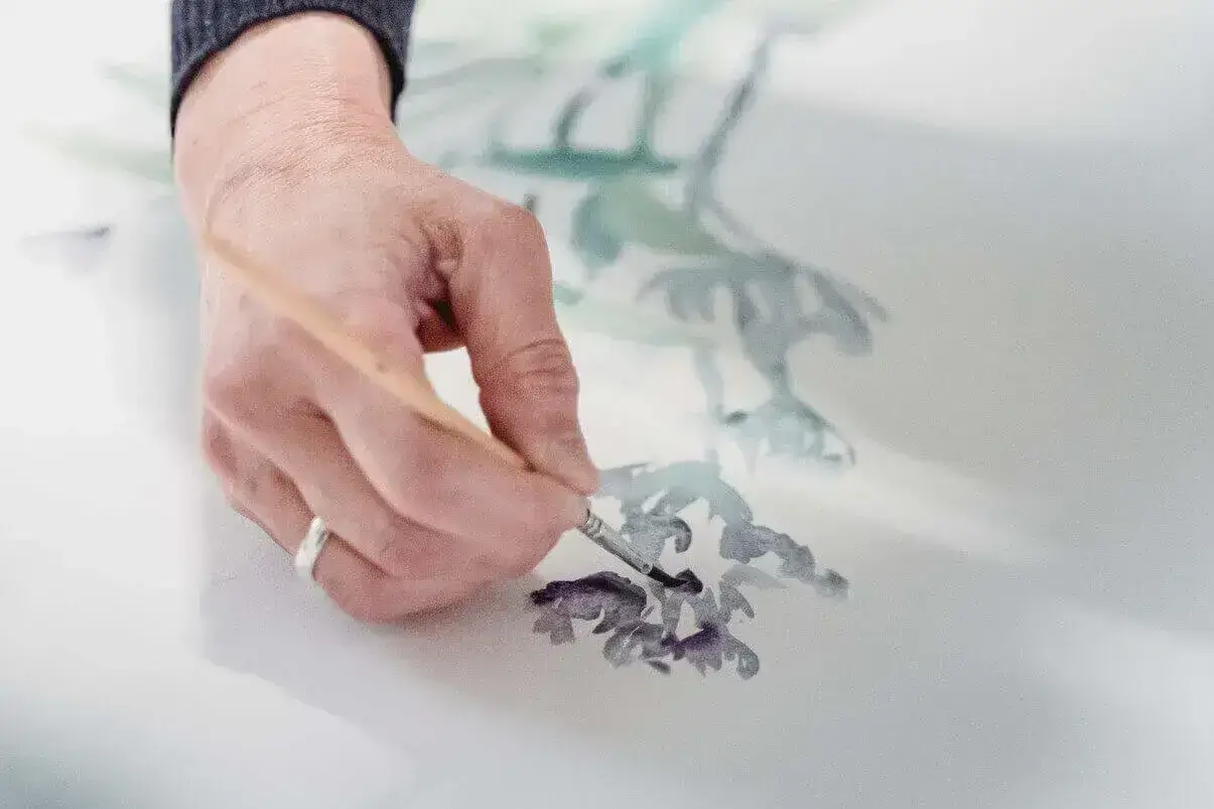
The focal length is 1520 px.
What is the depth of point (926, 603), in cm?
45.6
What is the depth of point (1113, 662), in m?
0.444
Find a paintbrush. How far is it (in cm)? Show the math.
Pixel: (407, 389)
Opposite edges: (203, 240), (698, 589)
Size in pixels = sqrt((698 - 203)^2 + (589 - 240)^2) = 606 px
True size: about 15.5 cm
Depth = focal length * true size / size in pixels = 1520 * 15.5 / 606 = 38.9 cm
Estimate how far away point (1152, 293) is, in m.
0.536
